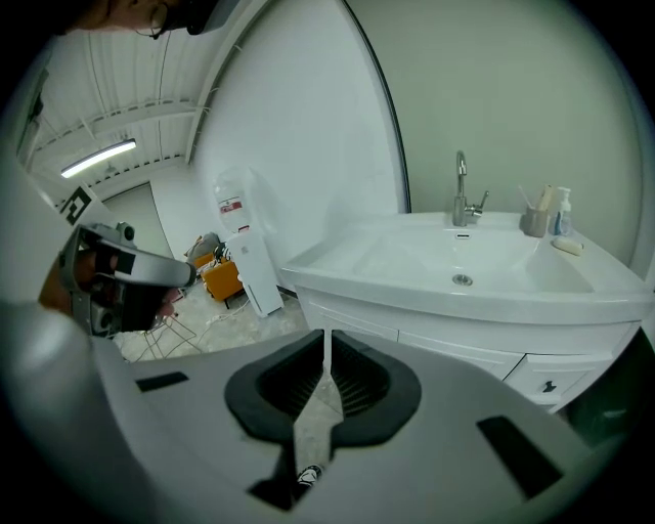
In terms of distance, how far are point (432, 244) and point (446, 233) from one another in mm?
68

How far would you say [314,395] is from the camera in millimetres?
714

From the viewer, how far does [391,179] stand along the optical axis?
612mm

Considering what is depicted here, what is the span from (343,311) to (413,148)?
0.80m

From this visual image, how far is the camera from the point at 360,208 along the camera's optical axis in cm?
76.6

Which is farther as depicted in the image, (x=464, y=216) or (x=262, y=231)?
(x=262, y=231)

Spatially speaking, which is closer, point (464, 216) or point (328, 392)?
point (464, 216)

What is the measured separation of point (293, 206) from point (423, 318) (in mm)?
1042

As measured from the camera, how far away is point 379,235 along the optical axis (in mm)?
585

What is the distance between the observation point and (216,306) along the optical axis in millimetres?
1834

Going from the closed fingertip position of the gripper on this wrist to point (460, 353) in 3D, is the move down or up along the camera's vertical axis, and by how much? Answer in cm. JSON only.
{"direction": "down", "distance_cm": 15.4}

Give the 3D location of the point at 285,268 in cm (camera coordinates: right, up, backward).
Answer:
(-12.2, -3.1, -43.5)

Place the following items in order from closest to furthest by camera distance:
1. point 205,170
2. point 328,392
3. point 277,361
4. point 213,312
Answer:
point 277,361, point 328,392, point 213,312, point 205,170

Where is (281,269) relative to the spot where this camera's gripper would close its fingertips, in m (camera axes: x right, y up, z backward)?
(-0.126, 0.018, -0.334)

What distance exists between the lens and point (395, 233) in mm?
594

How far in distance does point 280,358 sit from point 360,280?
0.796 feet

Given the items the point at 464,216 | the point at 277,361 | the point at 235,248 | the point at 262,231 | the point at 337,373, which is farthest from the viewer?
the point at 262,231

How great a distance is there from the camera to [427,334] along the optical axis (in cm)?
27.6

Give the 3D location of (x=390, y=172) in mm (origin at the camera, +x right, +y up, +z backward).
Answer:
(276, 373, -599)

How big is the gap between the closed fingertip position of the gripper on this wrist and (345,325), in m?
0.38

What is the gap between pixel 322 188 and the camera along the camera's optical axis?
85.7cm

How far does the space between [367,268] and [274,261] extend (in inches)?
52.81

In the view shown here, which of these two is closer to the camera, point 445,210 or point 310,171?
point 445,210

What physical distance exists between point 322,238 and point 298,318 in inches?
32.15

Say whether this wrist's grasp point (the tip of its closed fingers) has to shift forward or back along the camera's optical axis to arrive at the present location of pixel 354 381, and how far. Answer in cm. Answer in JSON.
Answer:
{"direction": "back", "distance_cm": 3.0}

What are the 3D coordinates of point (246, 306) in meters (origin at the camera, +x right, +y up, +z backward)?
(-0.995, -0.598, -1.722)

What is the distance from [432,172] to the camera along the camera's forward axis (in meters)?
0.60
